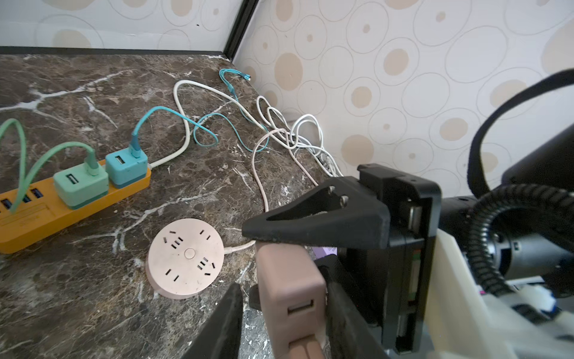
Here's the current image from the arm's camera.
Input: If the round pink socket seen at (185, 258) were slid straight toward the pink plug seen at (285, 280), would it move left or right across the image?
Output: right
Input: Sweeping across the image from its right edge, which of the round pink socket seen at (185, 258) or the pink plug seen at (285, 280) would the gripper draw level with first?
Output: the pink plug
